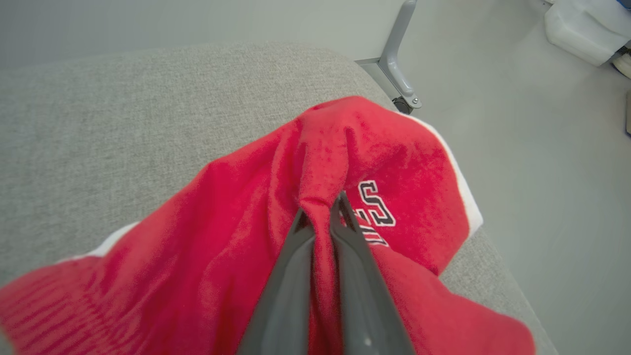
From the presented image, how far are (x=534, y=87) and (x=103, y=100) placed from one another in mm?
1381

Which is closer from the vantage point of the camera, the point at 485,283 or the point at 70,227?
the point at 70,227

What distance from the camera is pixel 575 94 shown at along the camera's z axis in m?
1.02

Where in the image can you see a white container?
[587,27]

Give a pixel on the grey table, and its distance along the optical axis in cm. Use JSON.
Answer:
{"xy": [122, 108], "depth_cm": 16.3}

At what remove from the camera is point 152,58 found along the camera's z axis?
0.660 feet

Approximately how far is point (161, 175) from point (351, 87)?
18.2cm

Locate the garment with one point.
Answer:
(246, 217)

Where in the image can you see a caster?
(402, 105)

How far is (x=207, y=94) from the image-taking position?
186mm

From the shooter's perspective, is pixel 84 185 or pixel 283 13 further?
pixel 283 13

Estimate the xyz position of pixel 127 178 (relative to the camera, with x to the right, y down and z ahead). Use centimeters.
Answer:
(-10.5, 0.1, 13.6)

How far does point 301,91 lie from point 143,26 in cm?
40.9

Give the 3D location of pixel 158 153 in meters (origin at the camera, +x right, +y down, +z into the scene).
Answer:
(-0.095, -0.014, 0.148)

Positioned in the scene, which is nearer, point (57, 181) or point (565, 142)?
point (57, 181)

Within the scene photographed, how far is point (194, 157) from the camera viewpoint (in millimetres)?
152

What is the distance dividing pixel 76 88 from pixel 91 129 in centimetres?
4.8

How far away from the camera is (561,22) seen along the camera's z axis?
43.11 inches

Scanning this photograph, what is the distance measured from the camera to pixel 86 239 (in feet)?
0.38

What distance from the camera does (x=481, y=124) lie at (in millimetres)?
838

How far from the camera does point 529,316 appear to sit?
0.500 ft
